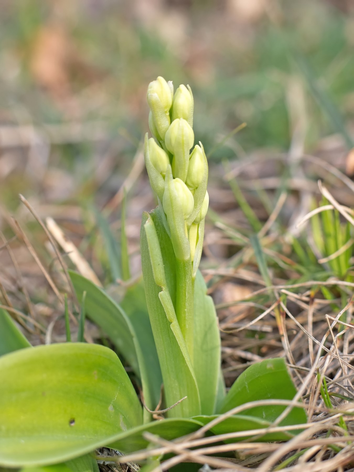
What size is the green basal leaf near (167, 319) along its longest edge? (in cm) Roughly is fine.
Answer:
7
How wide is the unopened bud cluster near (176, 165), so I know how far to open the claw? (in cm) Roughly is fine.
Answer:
2
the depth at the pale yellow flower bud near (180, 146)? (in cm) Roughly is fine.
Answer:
19
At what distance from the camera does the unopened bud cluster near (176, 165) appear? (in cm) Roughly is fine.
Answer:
20
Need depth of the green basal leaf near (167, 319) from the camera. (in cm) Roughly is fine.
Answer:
21
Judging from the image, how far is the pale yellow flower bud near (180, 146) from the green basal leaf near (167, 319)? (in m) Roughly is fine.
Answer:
0.06
